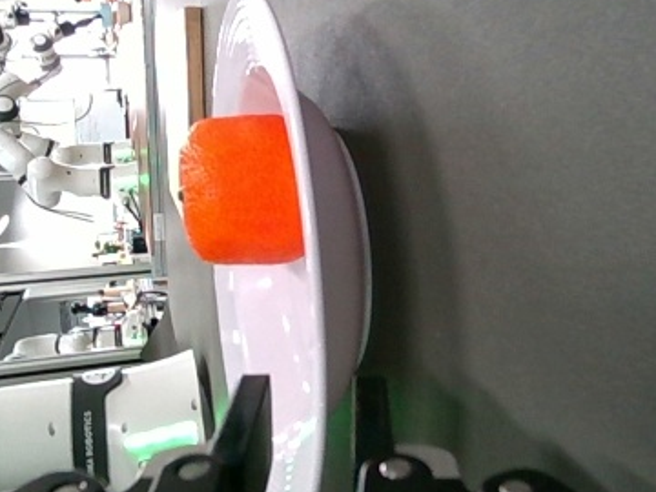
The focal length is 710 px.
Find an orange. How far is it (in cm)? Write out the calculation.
Location: (241, 188)
Edges: (231, 115), (246, 265)
Size in the image = sqrt((246 - 231)^2 + (265 - 115)^2) = 151 px
Actual size ≈ 6.0 cm
Distance from the camera = focal length * actual size / size in the image = 710 * 6.0 / 151 = 28.2 cm
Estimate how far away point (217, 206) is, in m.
0.262
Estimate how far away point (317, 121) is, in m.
0.236
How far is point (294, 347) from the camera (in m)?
0.319
